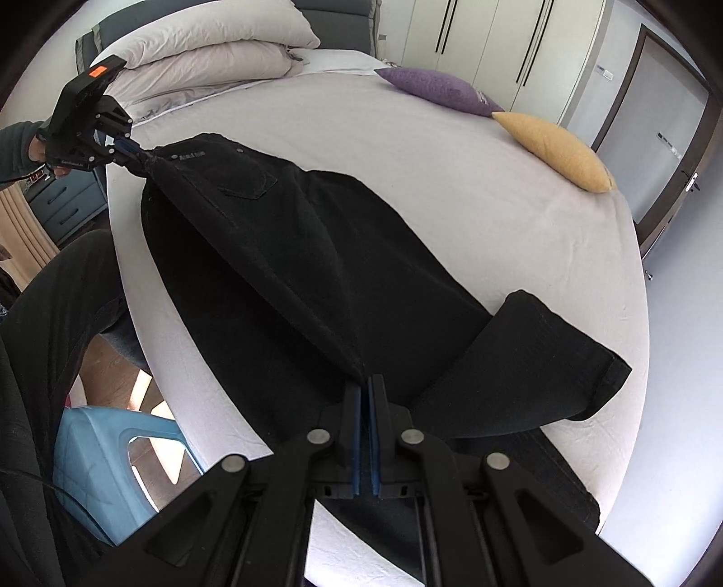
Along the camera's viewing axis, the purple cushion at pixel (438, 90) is 66.8 centimeters out.
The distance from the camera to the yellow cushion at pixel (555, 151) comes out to 54.2 centimeters.
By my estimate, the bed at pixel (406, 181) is 39.1 centimeters from the camera.
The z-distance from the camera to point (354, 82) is 80.3 centimeters.
